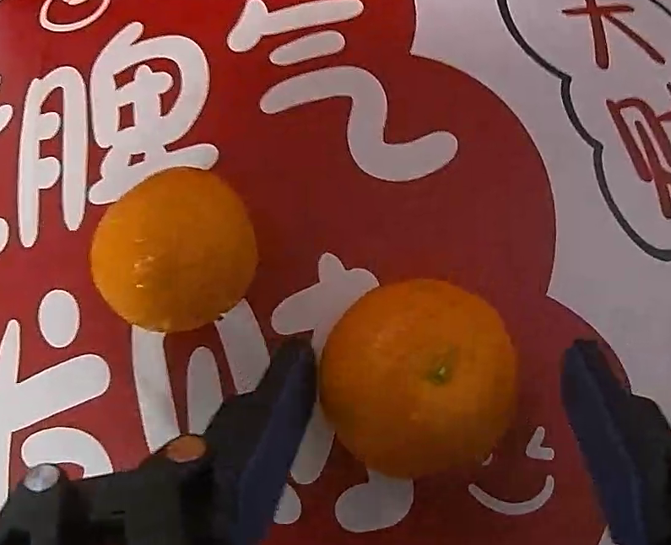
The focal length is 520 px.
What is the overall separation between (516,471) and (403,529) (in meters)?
0.03

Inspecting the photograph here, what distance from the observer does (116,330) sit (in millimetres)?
138

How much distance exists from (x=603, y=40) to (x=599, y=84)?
0.93 inches

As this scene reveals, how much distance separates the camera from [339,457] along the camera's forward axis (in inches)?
5.10

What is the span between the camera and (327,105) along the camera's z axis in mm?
157

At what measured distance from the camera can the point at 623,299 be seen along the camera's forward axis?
139mm

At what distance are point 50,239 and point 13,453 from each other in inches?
2.62

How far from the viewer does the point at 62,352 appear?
0.448 ft

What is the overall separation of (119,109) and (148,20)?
0.04 metres

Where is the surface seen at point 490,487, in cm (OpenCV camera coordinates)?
(3.9, 5.8, 12.6)

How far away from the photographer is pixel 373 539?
123 millimetres

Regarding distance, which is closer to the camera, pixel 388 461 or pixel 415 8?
pixel 388 461

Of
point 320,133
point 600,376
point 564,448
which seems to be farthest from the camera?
point 320,133

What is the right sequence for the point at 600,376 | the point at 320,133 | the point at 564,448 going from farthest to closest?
1. the point at 320,133
2. the point at 564,448
3. the point at 600,376

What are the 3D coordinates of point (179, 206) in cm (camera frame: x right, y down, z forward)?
(-3.4, -1.4, 10.9)

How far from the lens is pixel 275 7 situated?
16.8cm

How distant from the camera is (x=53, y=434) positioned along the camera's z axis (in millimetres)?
130

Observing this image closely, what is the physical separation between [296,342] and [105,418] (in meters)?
0.06

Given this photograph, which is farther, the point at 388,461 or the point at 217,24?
the point at 217,24

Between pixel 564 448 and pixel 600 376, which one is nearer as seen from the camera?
pixel 600 376

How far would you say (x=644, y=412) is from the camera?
80mm

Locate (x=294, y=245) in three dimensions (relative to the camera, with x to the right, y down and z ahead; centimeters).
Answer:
(-1.1, -0.7, 14.5)

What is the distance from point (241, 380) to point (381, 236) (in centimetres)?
5.6
